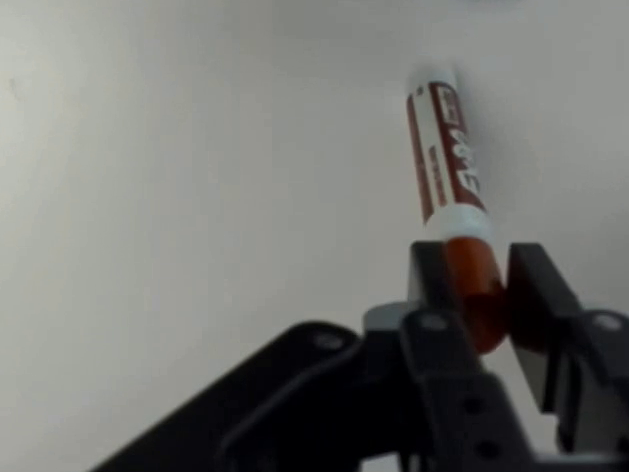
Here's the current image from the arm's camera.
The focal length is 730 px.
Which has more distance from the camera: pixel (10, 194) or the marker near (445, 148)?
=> pixel (10, 194)
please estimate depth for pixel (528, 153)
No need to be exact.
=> 0.26 meters
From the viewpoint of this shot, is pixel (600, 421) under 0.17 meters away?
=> yep
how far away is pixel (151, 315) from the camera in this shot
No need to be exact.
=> 0.25 meters
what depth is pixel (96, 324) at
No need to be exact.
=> 0.25 meters
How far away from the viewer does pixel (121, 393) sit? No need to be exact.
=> 0.25 meters
